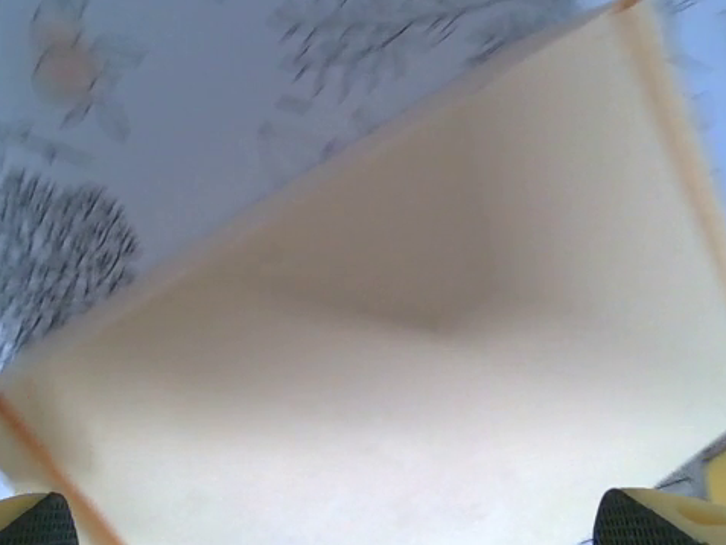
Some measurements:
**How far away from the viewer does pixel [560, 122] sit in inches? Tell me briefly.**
Close to 4.8 in.

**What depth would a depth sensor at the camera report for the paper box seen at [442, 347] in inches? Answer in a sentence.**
It's 4.7 in away.

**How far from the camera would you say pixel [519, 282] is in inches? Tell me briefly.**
4.8 in or so.

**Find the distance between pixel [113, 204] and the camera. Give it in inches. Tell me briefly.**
Close to 5.4 in.

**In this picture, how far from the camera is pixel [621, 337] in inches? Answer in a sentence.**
It's roughly 5.2 in from the lens.

